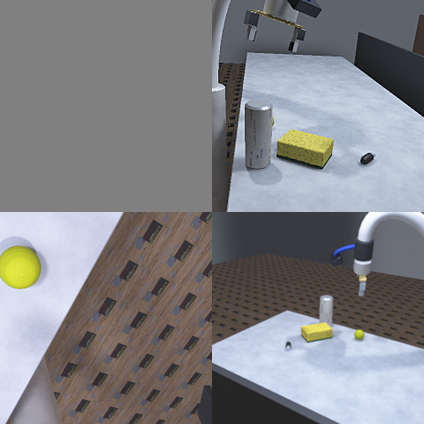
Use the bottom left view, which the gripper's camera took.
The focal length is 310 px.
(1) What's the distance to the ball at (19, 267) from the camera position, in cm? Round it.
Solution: 27 centimetres
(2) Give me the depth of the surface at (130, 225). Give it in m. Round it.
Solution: 1.22 metres
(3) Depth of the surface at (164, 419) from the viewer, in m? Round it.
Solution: 1.84 metres
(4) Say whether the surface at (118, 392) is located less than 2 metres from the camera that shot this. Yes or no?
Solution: yes
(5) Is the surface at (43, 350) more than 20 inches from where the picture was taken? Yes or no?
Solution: no
